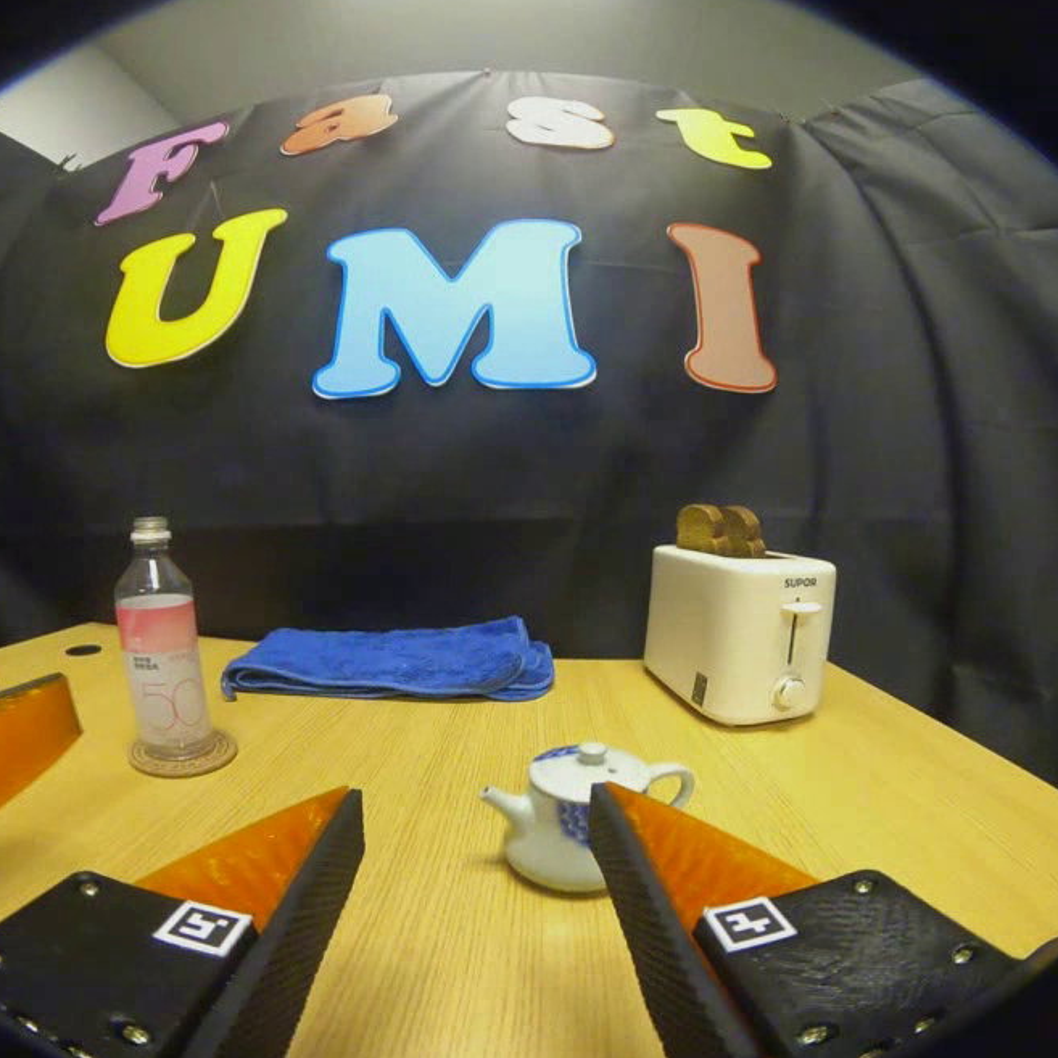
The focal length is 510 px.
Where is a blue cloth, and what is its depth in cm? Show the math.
Pixel: (466, 661)
Edges: (235, 658), (551, 658)
Span in the image = 551 − 235 = 316 px
Real span ≈ 34.8 cm
Depth = focal length × real span / span in the image = 510 × 34.8 / 316 = 56.2 cm
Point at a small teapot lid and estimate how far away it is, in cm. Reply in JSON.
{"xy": [580, 765], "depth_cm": 22.0}
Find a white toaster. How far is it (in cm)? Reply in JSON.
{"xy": [738, 607], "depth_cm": 38.4}
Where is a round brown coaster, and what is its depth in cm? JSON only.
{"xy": [216, 757], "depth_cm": 33.4}
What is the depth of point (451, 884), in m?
0.220
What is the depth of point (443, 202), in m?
0.571
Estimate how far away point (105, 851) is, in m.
0.198
